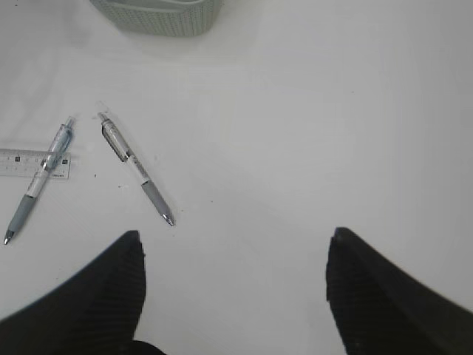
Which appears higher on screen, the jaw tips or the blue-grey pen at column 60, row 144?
the blue-grey pen at column 60, row 144
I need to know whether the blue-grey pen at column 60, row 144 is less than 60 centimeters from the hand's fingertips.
yes
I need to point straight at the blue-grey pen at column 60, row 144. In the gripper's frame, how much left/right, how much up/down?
18.8 centimeters left, 7.6 centimeters down
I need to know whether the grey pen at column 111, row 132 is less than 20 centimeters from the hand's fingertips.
no
